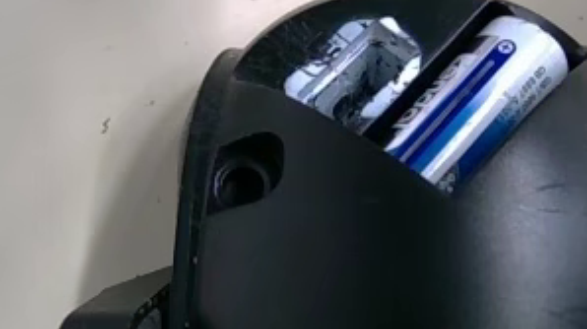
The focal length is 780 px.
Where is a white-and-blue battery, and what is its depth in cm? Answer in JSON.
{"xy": [493, 85], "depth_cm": 9.1}
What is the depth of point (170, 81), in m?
0.120
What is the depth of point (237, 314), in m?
0.078
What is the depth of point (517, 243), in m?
0.081
